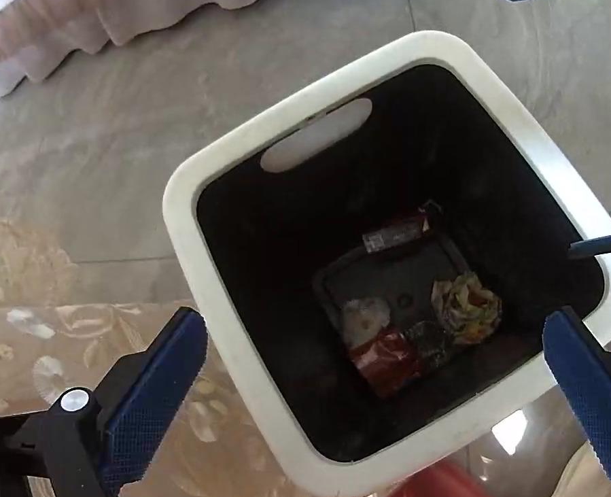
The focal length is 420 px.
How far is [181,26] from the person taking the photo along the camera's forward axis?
0.677 m

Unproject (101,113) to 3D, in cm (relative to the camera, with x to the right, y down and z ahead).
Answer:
(-38.6, -23.3, 68.3)

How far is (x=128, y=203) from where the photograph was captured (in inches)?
24.31

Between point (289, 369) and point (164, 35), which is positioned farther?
point (164, 35)

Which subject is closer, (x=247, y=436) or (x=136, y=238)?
(x=247, y=436)

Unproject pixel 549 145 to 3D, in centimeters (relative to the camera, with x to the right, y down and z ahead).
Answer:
(12.6, -5.2, 18.6)

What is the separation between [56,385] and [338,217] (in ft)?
0.981

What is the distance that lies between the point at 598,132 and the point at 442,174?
29.5 cm

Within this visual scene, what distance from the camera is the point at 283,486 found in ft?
0.790

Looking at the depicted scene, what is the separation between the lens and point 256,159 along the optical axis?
247 mm

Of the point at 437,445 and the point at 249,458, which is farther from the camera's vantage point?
the point at 249,458

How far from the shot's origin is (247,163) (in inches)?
9.67

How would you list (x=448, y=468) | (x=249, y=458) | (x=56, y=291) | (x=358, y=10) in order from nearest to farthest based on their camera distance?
(x=249, y=458), (x=56, y=291), (x=448, y=468), (x=358, y=10)

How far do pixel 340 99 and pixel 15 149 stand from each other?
33.81 inches

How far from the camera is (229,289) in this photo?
0.226 metres

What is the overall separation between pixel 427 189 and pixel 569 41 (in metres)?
0.377

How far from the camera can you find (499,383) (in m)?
0.172

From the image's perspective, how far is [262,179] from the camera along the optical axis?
0.885ft

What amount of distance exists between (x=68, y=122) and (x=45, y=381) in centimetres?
73.8

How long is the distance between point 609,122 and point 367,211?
37.8 centimetres

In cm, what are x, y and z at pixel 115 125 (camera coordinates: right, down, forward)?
(-34.3, -20.4, 66.5)

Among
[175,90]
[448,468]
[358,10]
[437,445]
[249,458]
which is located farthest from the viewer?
[175,90]

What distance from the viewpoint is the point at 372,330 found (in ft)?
1.439
